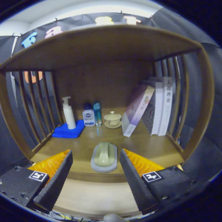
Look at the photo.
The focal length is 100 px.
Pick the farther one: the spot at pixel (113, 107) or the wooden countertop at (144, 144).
the spot at pixel (113, 107)

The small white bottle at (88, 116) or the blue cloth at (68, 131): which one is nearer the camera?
the blue cloth

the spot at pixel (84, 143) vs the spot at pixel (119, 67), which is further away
the spot at pixel (119, 67)

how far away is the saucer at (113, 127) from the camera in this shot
47.5 centimeters

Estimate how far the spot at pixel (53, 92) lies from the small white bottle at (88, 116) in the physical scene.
24.3 centimeters

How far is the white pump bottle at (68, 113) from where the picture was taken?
44.9 centimeters

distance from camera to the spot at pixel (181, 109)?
26.9 centimeters

